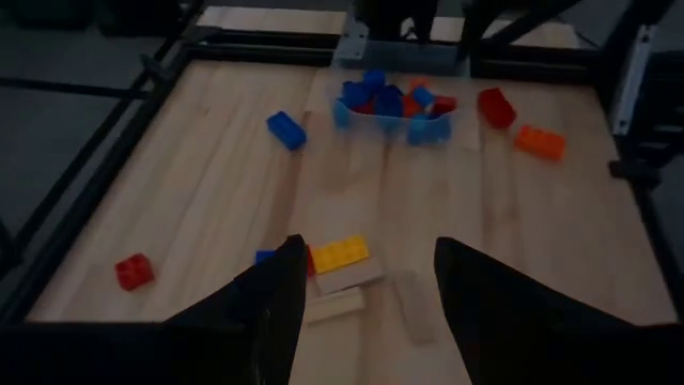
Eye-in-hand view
In image terms, to be aligned with the gripper, the small blue studded plastic brick at (289,132) must travel to the right.
In this photo, the way the red block at (134,267) must go, left or right, to reach the small blue studded plastic brick at (289,132) is right.
The vertical direction in the picture that takes the small blue studded plastic brick at (289,132) to the red block at (134,267) is down.
